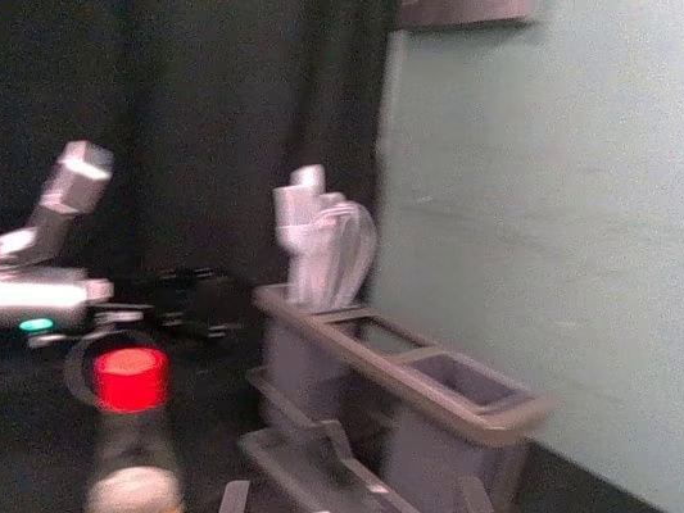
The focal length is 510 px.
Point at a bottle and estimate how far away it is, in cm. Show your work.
Location: (135, 493)
Opposite edges: (91, 481), (179, 481)
Size in the image = 179 - 91 = 88 px
Actual size ≈ 4.5 cm
Depth = focal length · actual size / size in the image = 510 · 4.5 / 88 = 26.1 cm
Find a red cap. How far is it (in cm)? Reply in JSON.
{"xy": [130, 375], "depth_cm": 24.2}
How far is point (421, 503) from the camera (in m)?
0.32
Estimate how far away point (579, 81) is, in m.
0.73
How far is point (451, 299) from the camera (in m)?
0.96
